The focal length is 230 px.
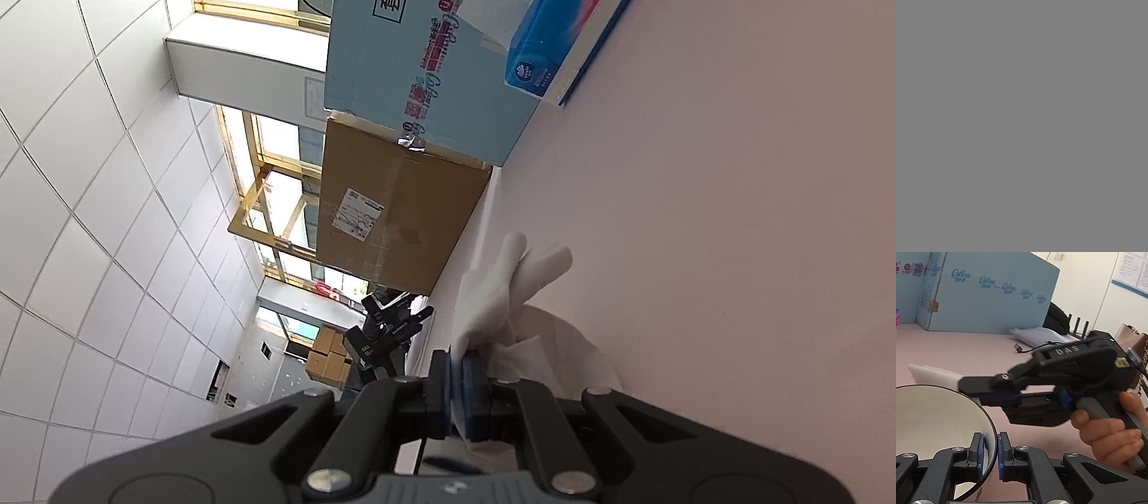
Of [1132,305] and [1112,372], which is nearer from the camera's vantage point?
[1112,372]

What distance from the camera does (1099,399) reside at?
0.233m

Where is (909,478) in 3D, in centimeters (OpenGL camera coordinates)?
(-4.2, -3.9, -7.3)

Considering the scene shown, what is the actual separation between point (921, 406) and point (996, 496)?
0.102 meters

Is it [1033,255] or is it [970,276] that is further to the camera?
[1033,255]

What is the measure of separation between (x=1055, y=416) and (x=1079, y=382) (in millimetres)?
53

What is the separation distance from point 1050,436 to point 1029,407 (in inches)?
3.58

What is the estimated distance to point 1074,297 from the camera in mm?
2206

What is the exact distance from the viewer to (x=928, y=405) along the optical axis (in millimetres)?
167

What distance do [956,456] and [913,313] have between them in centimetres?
54.3

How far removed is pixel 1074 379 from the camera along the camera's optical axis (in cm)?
22.0

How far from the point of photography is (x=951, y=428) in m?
0.163

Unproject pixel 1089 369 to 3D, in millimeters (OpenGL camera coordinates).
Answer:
(66, 9, -214)

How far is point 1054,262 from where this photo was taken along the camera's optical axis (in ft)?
7.349

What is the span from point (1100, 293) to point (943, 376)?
7.272 feet

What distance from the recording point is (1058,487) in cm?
7.0

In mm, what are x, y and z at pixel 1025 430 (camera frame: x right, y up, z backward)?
(6, -69, -296)

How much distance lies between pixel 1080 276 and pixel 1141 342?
177.6 cm

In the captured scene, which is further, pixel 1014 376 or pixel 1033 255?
pixel 1033 255

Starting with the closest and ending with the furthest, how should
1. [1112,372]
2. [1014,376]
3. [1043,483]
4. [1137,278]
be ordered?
[1043,483] < [1014,376] < [1112,372] < [1137,278]

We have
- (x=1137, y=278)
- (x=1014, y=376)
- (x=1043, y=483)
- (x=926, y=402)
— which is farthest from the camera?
(x=1137, y=278)

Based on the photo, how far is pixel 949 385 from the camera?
0.620 ft

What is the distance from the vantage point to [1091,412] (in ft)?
0.741
